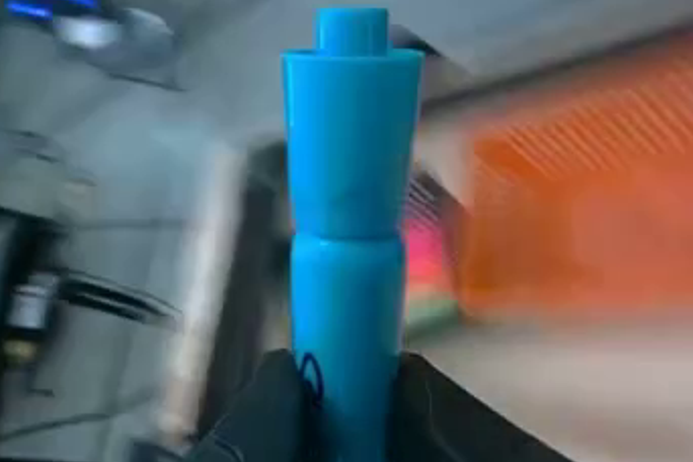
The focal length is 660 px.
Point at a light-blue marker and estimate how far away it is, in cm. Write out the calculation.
Location: (353, 260)
Edge pixels: (290, 316), (400, 316)
Span in the image = 400 − 290 = 110 px
Actual span ≈ 1.5 cm
Distance = focal length × actual span / span in the image = 660 × 1.5 / 110 = 9.0 cm
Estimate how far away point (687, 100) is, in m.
0.32
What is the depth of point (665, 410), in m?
0.32
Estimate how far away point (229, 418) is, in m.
0.08
